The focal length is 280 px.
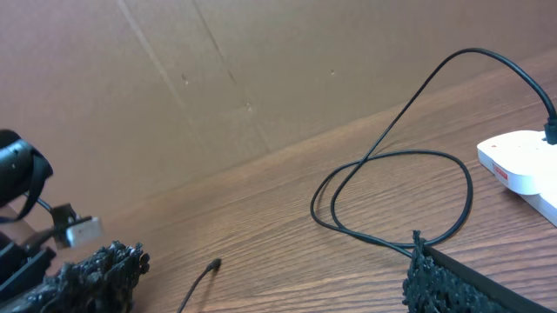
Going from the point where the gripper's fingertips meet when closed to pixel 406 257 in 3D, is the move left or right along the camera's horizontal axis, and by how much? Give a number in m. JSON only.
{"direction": "right", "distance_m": 0.131}

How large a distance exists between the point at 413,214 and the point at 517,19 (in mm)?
435

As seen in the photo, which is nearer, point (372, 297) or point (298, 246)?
point (372, 297)

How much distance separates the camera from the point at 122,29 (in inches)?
22.74

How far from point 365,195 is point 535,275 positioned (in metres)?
0.190

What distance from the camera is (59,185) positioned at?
0.783m

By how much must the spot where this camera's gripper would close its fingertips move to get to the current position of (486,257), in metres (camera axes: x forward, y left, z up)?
(0.151, -0.186, -0.055)

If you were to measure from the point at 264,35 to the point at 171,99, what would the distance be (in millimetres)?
251

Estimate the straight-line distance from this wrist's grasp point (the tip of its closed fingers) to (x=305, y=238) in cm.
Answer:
28.5

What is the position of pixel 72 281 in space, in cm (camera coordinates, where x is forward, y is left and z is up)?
(6.6, 4.8, -3.0)

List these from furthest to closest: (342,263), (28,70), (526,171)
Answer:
(28,70), (342,263), (526,171)

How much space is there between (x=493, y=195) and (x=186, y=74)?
564 millimetres

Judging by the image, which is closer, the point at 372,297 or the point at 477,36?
the point at 372,297

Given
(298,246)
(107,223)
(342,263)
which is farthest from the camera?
(107,223)

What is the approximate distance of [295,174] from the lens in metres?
0.522

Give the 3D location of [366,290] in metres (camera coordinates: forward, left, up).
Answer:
(0.270, -0.088, -0.131)

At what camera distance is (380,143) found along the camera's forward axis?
485 millimetres

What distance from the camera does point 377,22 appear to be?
516mm

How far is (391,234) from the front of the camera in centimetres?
31.3

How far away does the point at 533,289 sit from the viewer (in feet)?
0.699

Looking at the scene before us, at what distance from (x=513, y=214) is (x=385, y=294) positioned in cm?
14.7

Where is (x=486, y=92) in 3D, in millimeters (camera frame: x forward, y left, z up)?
(468, -352, 105)

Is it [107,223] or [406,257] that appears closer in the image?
[406,257]

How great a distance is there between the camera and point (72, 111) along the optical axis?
673 mm

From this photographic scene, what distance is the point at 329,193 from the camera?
1.403 ft

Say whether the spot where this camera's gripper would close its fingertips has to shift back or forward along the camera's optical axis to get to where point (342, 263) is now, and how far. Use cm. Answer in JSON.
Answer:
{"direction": "forward", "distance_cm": 21.4}

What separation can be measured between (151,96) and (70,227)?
1.221 feet
